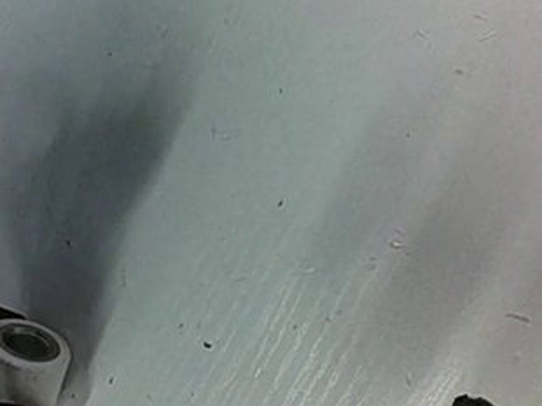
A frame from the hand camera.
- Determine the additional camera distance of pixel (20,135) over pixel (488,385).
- 114 mm
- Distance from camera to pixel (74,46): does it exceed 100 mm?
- yes
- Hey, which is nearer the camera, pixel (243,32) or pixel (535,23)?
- pixel (535,23)
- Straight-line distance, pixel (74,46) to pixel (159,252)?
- 109 mm
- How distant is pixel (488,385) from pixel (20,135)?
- 233 mm
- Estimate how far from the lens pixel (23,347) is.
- 232 mm
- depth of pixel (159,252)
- 225 mm
